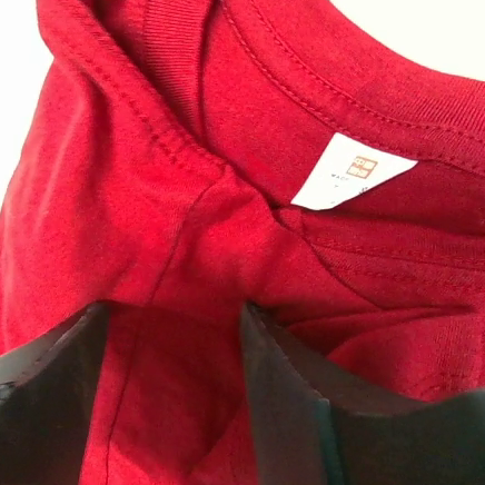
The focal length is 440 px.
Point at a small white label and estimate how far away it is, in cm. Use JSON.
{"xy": [350, 167], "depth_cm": 12.4}
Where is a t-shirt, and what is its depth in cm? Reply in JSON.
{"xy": [192, 108], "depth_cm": 13.4}
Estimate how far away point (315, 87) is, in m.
0.12
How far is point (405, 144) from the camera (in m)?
0.12
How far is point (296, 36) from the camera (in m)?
0.12
